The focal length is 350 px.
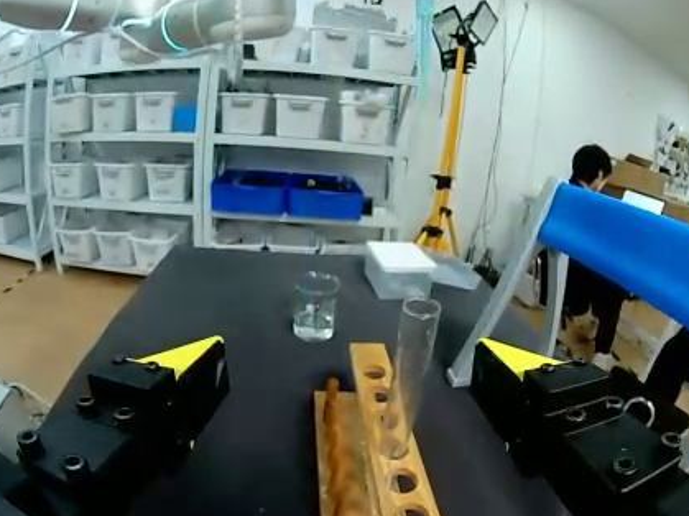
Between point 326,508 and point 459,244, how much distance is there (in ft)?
8.81

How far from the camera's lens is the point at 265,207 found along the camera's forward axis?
1.83m

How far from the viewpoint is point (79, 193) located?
1710mm

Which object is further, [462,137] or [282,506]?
[462,137]

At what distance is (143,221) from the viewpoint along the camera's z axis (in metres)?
2.10

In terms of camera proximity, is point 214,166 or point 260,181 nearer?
point 214,166

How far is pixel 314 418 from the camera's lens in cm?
33.9

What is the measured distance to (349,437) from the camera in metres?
0.28

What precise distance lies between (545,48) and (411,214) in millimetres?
1903

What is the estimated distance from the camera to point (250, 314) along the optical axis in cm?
52.9

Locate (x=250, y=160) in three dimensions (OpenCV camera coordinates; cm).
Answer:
(-66.4, -67.8, 231.5)

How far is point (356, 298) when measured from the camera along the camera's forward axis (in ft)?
2.03

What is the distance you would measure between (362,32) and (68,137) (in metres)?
1.90

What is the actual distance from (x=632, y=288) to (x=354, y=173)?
7.624 feet

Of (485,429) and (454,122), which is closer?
(485,429)

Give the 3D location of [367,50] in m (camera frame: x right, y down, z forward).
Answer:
(0.127, -1.178, 1.722)

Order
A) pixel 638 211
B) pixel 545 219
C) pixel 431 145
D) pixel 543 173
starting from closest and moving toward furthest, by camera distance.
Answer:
pixel 638 211 → pixel 545 219 → pixel 431 145 → pixel 543 173

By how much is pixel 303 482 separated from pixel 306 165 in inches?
90.33

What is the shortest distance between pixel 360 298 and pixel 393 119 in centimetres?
194.2

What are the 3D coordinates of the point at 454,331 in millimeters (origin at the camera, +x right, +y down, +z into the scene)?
(175, 120, 531)

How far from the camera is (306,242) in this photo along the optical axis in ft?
7.51

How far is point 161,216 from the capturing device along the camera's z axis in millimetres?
2194

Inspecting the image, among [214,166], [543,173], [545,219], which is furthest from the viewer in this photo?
[543,173]
